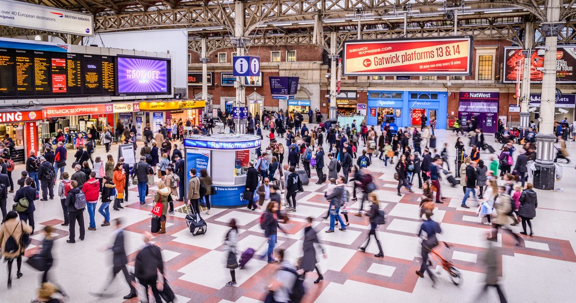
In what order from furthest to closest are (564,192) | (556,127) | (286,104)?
(286,104), (556,127), (564,192)

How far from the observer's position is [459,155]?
18.6 metres

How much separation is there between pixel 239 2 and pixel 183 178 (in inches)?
512

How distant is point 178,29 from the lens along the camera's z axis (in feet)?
101

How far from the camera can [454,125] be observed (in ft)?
115

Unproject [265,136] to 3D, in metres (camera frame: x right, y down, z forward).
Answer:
(-1.62, -1.09, 33.53)

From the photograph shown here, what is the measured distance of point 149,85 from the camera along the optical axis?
30.6m

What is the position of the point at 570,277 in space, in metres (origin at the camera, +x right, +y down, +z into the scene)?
(5.66, 2.53, 9.25)

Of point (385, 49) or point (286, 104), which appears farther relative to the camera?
point (286, 104)

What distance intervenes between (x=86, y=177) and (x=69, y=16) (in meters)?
13.6

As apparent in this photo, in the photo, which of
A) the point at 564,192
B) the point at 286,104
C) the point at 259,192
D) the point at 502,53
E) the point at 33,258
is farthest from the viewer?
the point at 286,104

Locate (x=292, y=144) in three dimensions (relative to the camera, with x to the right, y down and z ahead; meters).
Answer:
(0.21, -0.33, 20.92)

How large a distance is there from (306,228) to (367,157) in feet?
31.3

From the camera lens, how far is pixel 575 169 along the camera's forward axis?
64.2 feet

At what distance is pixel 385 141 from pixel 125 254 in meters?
17.6

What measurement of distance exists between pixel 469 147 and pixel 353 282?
20.5 meters

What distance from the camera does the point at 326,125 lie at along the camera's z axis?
106 ft

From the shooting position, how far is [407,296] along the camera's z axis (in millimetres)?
8383

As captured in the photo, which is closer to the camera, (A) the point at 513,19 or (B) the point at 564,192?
(B) the point at 564,192

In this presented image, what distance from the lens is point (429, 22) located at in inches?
1443

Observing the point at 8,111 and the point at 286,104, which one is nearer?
the point at 8,111

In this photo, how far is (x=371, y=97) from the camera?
44304 mm

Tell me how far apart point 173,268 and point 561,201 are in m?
13.0
